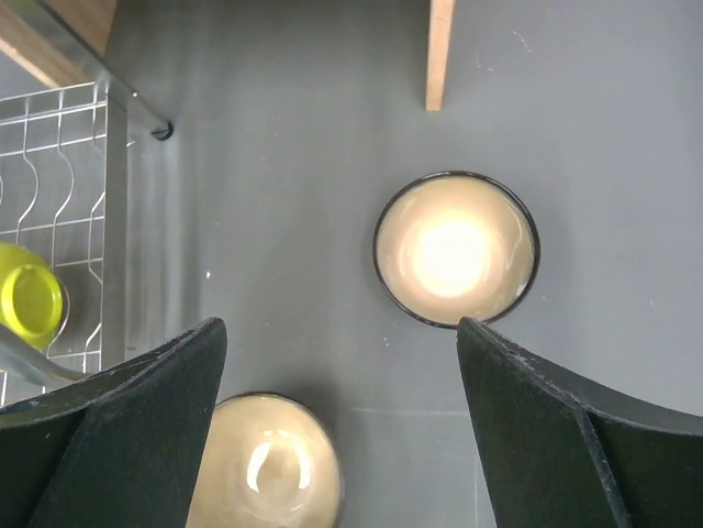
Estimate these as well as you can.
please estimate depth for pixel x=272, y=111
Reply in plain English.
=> About 0.449 m.
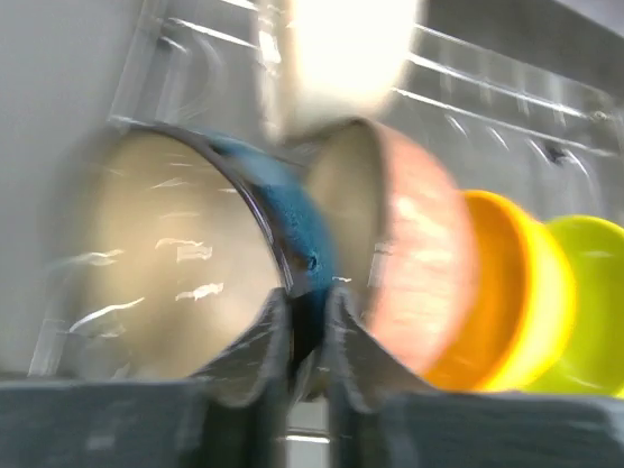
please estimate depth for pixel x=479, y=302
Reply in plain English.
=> About 0.205 m.
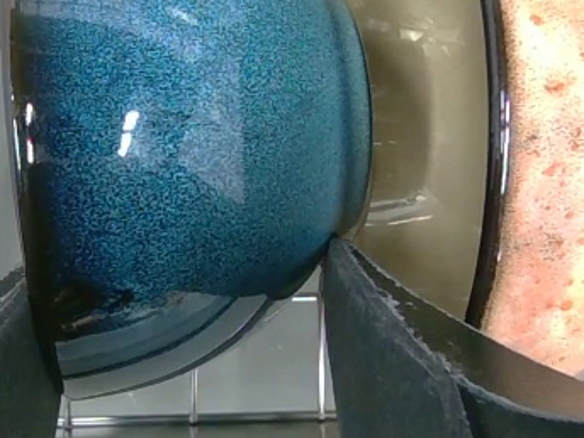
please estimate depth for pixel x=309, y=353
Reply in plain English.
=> About 0.253 m.
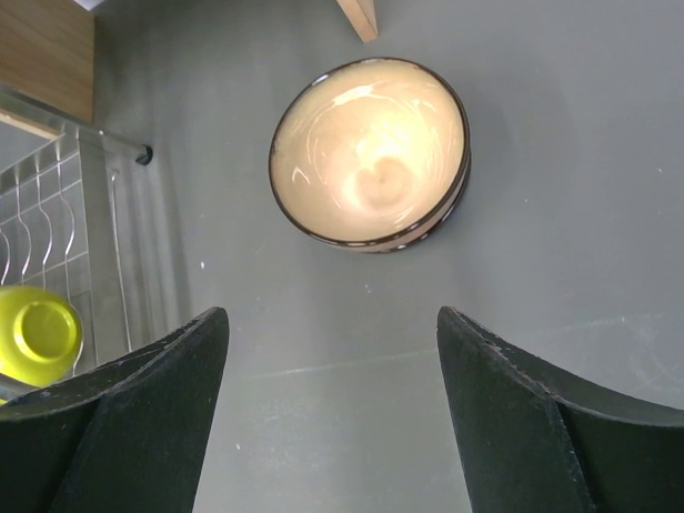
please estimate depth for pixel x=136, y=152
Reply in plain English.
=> About 0.487 m.
